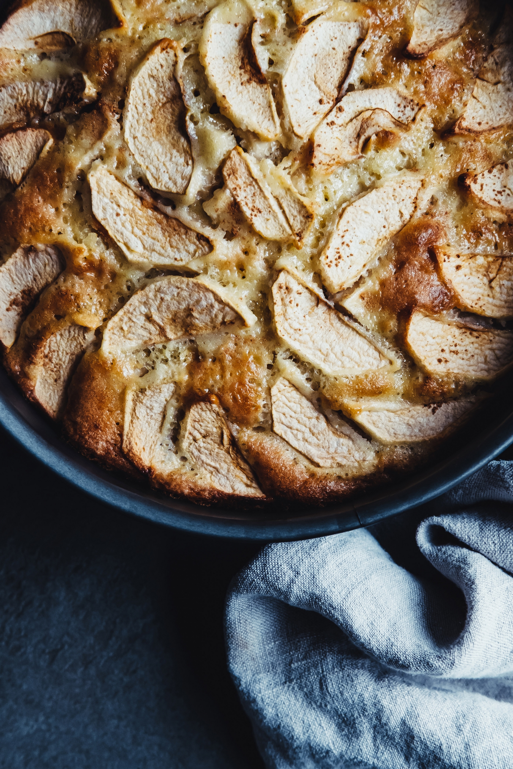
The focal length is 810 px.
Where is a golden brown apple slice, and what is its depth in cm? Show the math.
Location: (159, 120)
Opposite edges: (153, 46), (165, 191)
Size in pixels = √((165 - 153)² + (191 - 46)²) = 145 px
Physical size ≈ 6.0 cm
Distance = focal length × physical size / size in pixels = 810 × 6.0 / 145 = 33.5 cm
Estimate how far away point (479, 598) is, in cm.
39.4
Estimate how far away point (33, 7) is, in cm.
34.0
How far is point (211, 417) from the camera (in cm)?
35.3
